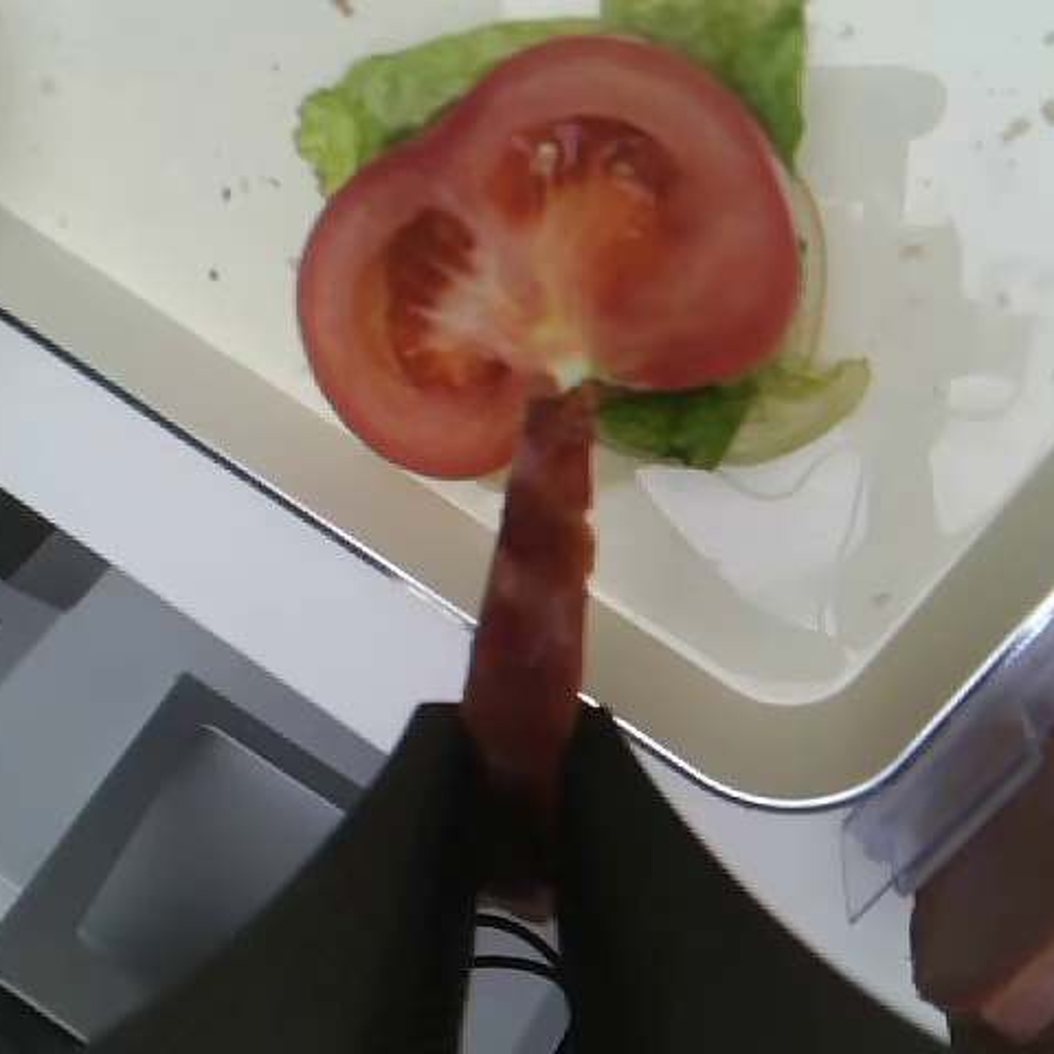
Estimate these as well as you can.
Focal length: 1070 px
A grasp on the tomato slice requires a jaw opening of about 5.2 cm.
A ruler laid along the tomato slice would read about 9.2 cm.
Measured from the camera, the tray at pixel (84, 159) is 24.0 cm away.
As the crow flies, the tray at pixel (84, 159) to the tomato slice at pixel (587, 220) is 12.7 cm.
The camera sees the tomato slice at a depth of 17.9 cm.
